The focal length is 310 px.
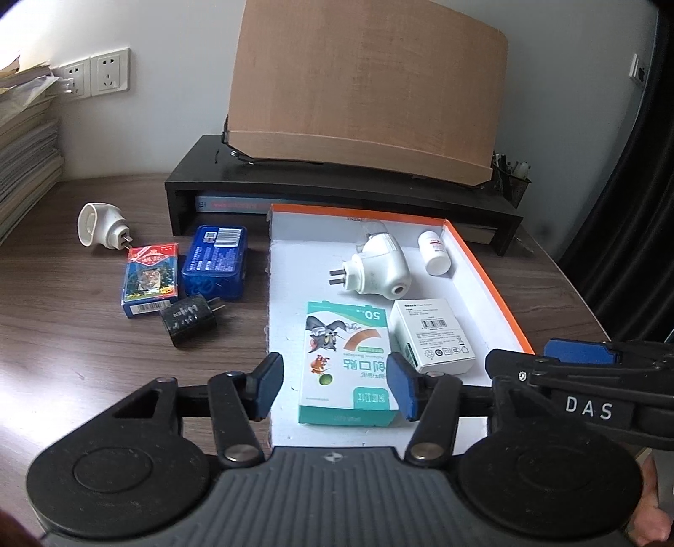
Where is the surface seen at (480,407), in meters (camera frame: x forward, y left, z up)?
(0.089, -0.047, -0.039)

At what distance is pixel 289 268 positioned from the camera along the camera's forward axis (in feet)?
1.12

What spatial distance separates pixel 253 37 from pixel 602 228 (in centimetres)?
87.8

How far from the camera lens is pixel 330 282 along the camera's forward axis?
31.4 centimetres

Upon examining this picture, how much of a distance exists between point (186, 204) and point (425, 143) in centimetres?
33.2

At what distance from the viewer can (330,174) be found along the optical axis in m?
0.37

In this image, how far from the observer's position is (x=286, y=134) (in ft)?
1.16

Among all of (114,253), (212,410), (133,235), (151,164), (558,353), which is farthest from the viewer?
(151,164)

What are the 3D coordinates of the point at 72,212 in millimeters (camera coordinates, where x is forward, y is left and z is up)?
(364, 426, 121)

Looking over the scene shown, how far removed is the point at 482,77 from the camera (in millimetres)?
352

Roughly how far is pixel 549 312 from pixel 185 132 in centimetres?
64.9

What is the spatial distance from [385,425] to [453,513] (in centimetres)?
18.9

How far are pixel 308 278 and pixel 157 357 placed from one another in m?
0.17

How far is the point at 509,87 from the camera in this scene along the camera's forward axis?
452 millimetres

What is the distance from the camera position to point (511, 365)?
5.77 inches

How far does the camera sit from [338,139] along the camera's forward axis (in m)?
0.37

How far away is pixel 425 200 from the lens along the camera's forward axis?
0.37 meters

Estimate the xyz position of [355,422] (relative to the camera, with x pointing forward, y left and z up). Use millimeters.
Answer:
(214, -14, -99)

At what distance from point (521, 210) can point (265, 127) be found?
0.62 m

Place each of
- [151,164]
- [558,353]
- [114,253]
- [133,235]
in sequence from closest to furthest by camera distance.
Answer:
1. [558,353]
2. [114,253]
3. [133,235]
4. [151,164]

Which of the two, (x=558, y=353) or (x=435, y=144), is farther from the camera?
(x=435, y=144)

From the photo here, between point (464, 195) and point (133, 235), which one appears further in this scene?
point (464, 195)

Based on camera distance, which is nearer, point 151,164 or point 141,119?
point 141,119
